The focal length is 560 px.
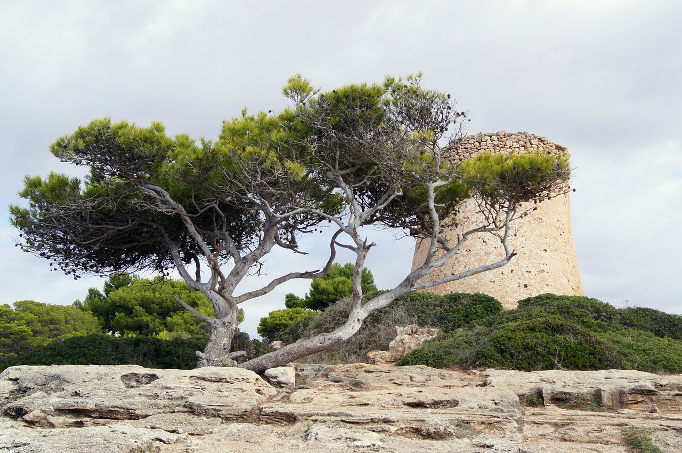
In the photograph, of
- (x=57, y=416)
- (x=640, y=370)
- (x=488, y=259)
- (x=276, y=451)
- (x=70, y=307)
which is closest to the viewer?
(x=276, y=451)

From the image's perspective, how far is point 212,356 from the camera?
9.82m

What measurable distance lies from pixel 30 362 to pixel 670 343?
40.9 feet

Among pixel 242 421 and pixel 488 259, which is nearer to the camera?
pixel 242 421

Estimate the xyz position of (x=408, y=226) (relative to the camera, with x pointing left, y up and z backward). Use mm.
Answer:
(-1467, 0, -12125)

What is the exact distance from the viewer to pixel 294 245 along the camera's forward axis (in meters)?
12.2

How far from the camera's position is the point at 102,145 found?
35.0 ft

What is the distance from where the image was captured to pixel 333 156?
1124cm

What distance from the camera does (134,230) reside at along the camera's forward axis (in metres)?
12.7

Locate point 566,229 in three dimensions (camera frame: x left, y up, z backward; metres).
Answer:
(-7.64, -0.11, -19.00)

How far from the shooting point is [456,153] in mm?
18688

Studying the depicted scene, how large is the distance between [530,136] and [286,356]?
12706 millimetres

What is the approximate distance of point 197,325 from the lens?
73.0ft

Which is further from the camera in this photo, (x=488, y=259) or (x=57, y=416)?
(x=488, y=259)

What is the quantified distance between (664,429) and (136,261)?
458 inches

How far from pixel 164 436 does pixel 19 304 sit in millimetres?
20891

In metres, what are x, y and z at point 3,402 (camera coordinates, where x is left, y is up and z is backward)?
(4.23, -2.20, -7.03)

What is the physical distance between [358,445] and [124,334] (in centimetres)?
2103

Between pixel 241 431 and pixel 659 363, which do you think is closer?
pixel 241 431

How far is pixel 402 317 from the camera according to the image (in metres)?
15.1

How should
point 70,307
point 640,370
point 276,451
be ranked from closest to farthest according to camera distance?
1. point 276,451
2. point 640,370
3. point 70,307

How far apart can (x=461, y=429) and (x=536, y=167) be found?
6306mm

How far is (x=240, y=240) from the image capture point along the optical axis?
13625 millimetres
